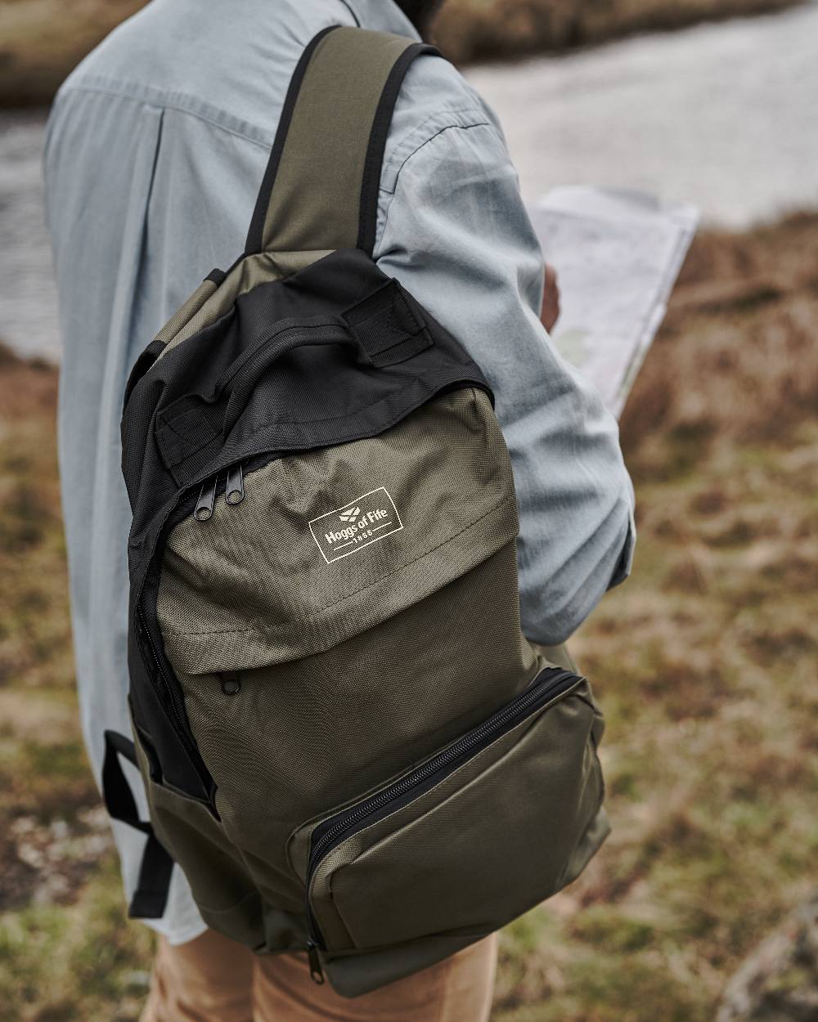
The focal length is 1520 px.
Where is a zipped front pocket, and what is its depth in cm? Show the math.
Position in the image: (461, 830)
Edge pixels: (311, 934), (600, 732)
Apparent span = √((600 - 311)² + (934 - 732)²) = 353 px
Actual span ≈ 23.0 cm
Depth = focal length × actual span / apparent span = 1520 × 23.0 / 353 = 99.0 cm
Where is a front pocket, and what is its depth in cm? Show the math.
Position in the image: (317, 528)
Edge pixels: (160, 626), (507, 452)
Apparent span = √((507 - 160)² + (626 - 452)²) = 388 px
Actual span ≈ 23.1 cm
Depth = focal length × actual span / apparent span = 1520 × 23.1 / 388 = 90.5 cm
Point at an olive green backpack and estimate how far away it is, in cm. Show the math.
Position in the image: (339, 593)
Edge pixels: (311, 42), (375, 986)
Apparent span = √((375 - 311)² + (986 - 42)²) = 946 px
Actual span ≈ 58.6 cm
Depth = focal length × actual span / apparent span = 1520 × 58.6 / 946 = 94.2 cm
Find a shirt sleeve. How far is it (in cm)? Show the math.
Position in the image: (519, 360)
Edge pixels: (429, 127), (596, 602)
Apparent span = √((596 - 429)² + (602 - 127)²) = 504 px
Actual span ≈ 32.4 cm
Depth = focal length × actual span / apparent span = 1520 × 32.4 / 504 = 97.7 cm
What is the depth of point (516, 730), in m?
0.983
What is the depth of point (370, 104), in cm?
95.1
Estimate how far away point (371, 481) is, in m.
0.908
